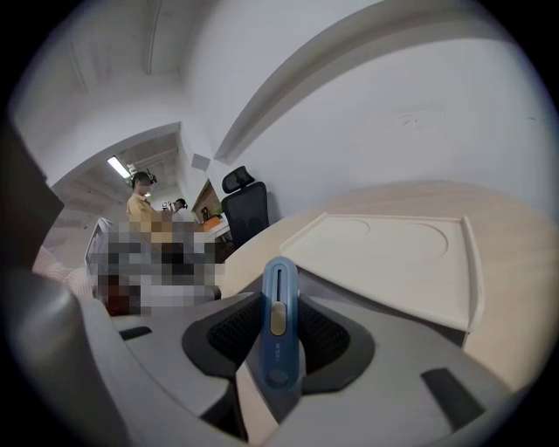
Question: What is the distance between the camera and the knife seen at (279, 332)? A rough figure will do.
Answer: 89 mm

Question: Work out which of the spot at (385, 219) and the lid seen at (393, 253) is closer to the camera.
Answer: The lid seen at (393, 253)

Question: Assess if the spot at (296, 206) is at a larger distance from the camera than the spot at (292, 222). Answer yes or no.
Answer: Yes

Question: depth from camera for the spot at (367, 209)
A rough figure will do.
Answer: 415 mm

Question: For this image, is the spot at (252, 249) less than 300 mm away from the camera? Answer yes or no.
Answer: No

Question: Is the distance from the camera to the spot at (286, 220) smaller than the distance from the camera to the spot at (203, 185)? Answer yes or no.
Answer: Yes

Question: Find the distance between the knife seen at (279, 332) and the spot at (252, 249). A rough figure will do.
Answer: 412 mm

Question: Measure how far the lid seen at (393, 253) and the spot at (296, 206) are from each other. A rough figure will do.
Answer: 930 mm

